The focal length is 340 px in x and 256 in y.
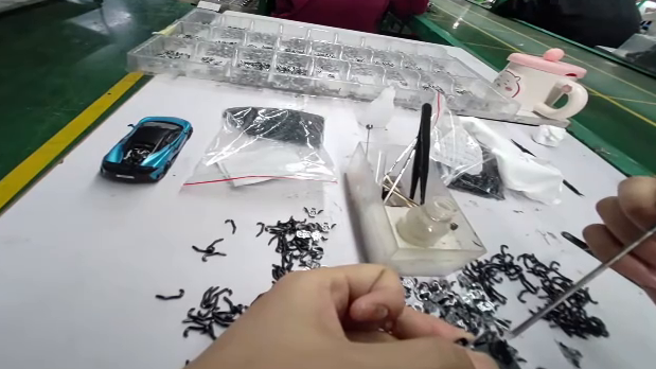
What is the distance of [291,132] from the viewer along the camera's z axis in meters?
0.33

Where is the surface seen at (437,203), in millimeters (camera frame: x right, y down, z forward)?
(67, 14, 218)

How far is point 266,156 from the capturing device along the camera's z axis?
299 mm

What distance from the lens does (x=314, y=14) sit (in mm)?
959

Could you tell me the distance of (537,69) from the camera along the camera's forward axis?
1.562 feet

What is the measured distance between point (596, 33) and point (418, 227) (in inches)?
73.33

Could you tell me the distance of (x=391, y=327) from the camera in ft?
0.54

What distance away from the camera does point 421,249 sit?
0.23 metres

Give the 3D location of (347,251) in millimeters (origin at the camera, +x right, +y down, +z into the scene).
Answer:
(12, 60, 252)

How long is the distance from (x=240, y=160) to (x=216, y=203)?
0.186ft

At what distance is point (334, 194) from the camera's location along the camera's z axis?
0.29m

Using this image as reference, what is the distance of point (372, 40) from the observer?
61.2cm

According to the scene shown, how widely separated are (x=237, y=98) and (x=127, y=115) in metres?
0.13

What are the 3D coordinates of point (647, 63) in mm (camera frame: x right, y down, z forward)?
(1051, -531, 1098)

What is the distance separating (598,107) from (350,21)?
74.5 cm

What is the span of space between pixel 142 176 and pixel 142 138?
0.05m

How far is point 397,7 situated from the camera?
1090mm
